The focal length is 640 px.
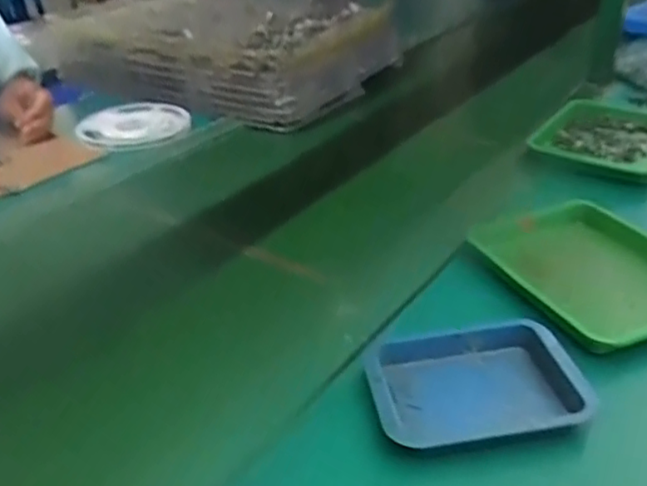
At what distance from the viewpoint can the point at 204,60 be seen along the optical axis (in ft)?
3.409

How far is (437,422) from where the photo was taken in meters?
0.476

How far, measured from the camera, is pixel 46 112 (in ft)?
3.202

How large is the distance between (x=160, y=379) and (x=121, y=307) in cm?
9.8

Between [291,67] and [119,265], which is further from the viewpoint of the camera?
[291,67]

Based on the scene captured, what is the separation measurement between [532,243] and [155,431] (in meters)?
0.481

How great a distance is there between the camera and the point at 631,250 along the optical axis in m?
0.652

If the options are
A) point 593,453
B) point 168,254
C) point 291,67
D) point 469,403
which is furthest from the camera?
point 291,67

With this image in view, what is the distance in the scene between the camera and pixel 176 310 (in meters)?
0.742

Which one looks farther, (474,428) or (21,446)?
(21,446)

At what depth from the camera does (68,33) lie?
120.4 cm

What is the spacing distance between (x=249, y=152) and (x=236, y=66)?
135 mm

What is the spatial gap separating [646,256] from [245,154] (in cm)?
61.6

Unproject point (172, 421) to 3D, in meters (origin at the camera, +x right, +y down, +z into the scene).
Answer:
(-0.179, 0.211, 0.764)

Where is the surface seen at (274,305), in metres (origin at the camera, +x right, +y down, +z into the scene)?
(-0.055, 0.069, 0.711)

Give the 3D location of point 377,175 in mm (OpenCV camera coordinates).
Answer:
(85, -107, 1021)

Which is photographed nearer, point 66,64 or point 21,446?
point 21,446

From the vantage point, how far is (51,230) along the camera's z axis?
0.788 m

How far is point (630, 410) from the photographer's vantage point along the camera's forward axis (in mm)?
455

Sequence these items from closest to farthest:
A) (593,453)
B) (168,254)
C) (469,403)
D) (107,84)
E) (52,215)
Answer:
(593,453) → (469,403) → (168,254) → (52,215) → (107,84)

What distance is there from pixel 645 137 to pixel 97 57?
3.055ft

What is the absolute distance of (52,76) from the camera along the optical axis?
4.136 feet

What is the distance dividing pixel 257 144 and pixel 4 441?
21.95 inches
